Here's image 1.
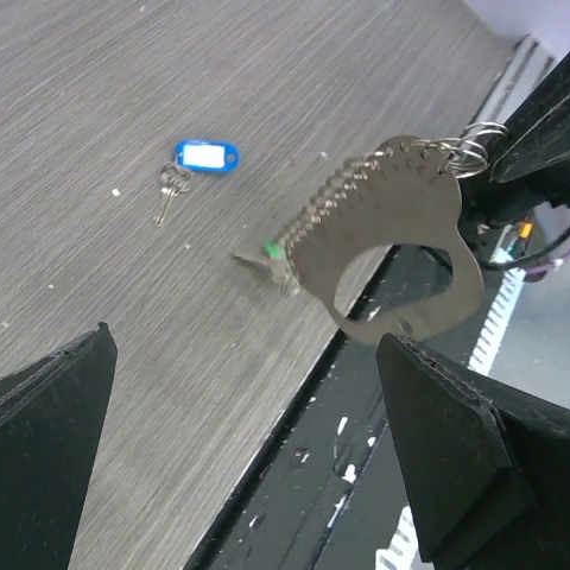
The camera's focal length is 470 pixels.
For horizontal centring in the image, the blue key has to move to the right.
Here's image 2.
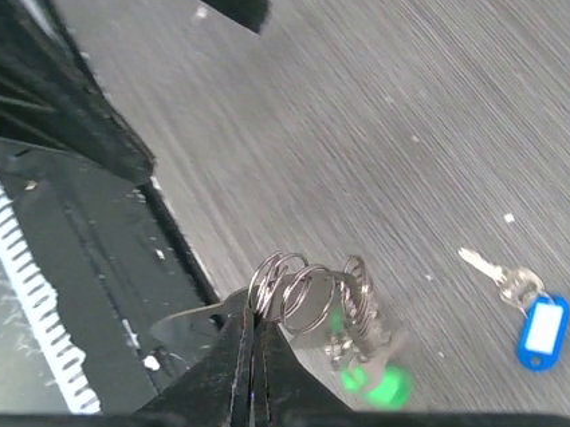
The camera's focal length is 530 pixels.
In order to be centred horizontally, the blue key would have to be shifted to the left.
